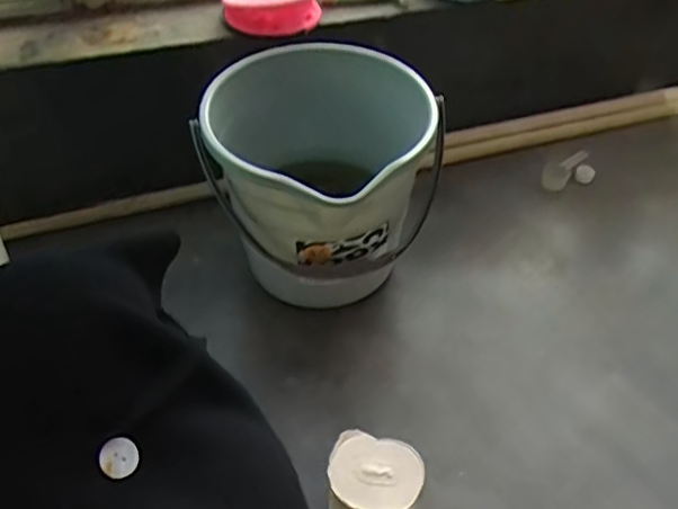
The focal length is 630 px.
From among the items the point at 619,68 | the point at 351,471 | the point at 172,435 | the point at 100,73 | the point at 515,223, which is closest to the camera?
the point at 172,435

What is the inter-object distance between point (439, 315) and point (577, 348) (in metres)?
0.19

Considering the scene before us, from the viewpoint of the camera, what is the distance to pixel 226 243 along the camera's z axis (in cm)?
103.4

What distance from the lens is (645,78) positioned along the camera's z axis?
122.5 cm

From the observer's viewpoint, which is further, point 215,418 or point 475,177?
point 475,177

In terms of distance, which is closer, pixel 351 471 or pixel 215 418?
pixel 215 418

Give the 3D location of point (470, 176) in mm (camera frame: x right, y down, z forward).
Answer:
(222, -133, 1067)

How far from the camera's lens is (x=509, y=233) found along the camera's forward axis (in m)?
1.03

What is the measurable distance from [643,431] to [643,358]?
0.11 meters

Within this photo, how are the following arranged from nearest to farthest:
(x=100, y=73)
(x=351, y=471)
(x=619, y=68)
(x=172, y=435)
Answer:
1. (x=172, y=435)
2. (x=351, y=471)
3. (x=100, y=73)
4. (x=619, y=68)

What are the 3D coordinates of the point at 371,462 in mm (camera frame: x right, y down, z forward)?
(31, 204, 617)

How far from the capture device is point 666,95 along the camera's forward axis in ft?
4.05

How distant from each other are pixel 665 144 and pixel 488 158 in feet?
1.11

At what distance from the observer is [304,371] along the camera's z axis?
0.85 m

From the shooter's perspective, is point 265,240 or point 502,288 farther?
point 502,288

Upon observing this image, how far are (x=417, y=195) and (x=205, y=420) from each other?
614 mm

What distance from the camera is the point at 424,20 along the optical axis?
1.00m

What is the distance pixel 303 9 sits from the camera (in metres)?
0.95

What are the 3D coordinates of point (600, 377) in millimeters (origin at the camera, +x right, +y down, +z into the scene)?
(351, 166, 845)

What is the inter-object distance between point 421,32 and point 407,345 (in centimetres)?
50.4

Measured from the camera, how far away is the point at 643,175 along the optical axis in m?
1.11

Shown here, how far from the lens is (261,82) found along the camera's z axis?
831 mm

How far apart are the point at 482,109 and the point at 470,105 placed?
1.25 inches
